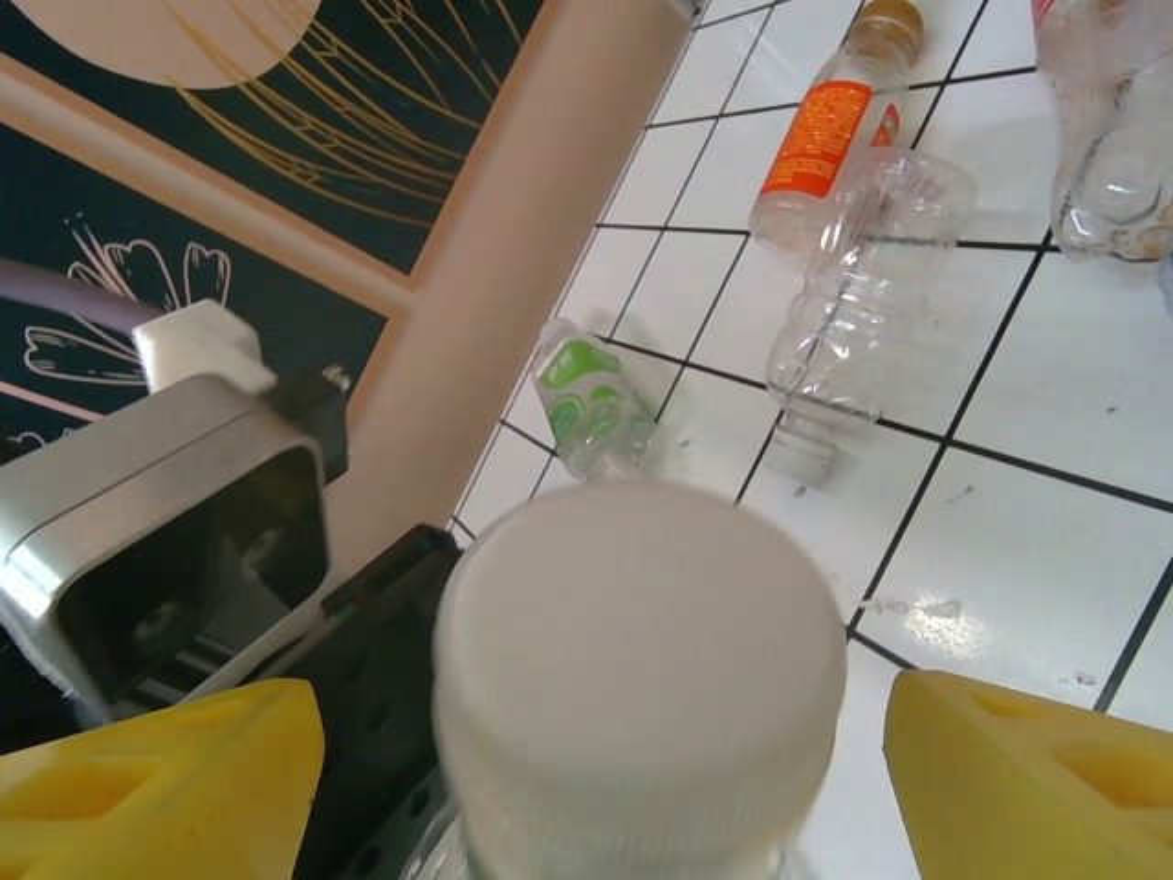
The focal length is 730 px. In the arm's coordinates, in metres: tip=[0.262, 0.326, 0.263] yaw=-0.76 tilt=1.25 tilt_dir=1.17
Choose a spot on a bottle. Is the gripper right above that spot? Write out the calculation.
Bottle: at (849, 114)
Spot straight below the gripper: right of the picture
Error right in the picture ~ 0.015 m, after correcting for the viewing angle (in raw pixels, the point is left of the landing spot)
Error up in the picture ~ 0.338 m
Picture right, in the arm's axes = (cos(yaw), sin(yaw)) = (cos(-0.76), sin(-0.76)) = (0.725, -0.689)
Picture up, in the arm's axes = (-sin(yaw), cos(yaw)) = (0.689, 0.725)
Move = error right * picture right + error up * picture up = 0.015 * (0.725, -0.689) + 0.338 * (0.689, 0.725) = (0.244, 0.235) m
Goal = tip + move = (0.262, 0.326) + (0.244, 0.235) = (0.506, 0.561) m
Distance to move = sqrt(0.244**2 + 0.235**2) = 0.339 m
Lined up (within 0.02 m)? 0.339 >= 0.02, so no
